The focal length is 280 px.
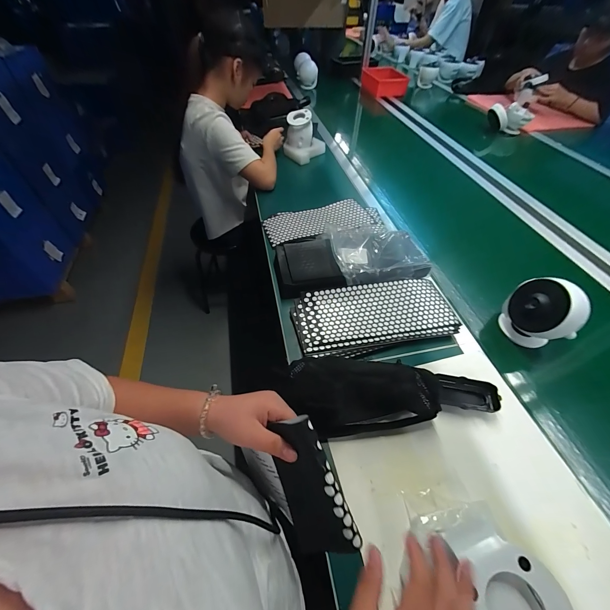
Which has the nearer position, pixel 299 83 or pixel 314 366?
pixel 314 366

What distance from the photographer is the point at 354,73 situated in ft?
5.576

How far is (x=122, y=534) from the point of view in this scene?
0.168 m

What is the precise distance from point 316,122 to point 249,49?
504 millimetres

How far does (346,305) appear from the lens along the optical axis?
61.3 cm

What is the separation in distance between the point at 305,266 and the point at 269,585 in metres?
0.524

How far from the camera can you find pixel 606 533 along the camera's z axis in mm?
386

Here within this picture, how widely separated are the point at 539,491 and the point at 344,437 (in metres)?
0.291

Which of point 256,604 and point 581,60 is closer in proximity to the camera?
point 256,604

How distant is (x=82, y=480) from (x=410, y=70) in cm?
263.8

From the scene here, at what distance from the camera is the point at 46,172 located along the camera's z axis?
1.529 m

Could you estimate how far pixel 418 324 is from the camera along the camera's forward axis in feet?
1.926

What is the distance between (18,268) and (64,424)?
1.657m

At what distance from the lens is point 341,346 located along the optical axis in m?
0.551

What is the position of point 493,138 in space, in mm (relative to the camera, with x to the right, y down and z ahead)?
(885, -783, 1321)

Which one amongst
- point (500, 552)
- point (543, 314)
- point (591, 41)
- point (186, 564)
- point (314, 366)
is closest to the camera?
point (186, 564)

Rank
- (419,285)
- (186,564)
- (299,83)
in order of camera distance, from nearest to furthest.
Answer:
(186,564), (419,285), (299,83)

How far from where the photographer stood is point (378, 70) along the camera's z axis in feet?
5.453

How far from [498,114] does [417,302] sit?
1.237 m

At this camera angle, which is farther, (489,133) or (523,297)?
(489,133)

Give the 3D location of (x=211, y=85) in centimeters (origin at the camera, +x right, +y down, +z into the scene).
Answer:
(-31.0, -72.7, 91.7)

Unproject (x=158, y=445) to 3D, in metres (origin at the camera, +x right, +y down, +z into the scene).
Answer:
(-0.118, 0.113, 0.223)

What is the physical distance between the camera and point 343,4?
5.608 ft
